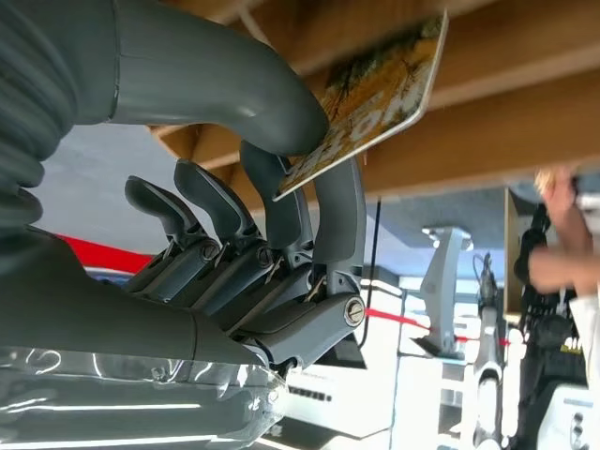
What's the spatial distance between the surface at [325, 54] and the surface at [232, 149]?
0.085 metres
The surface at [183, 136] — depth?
0.238 metres
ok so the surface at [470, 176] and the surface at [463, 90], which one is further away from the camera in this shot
The surface at [470, 176]
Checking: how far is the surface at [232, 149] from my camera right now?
0.217 metres
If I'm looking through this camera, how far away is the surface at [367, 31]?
0.135 metres
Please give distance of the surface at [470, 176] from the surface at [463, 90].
0.036 metres
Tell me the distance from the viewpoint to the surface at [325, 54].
0.147 metres
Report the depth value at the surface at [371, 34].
0.134 metres
